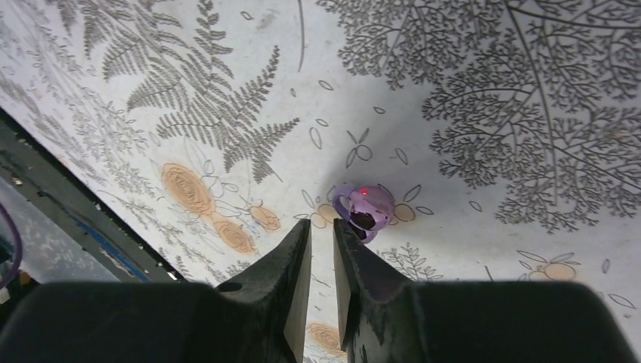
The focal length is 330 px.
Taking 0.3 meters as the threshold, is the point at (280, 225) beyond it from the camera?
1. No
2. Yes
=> 1
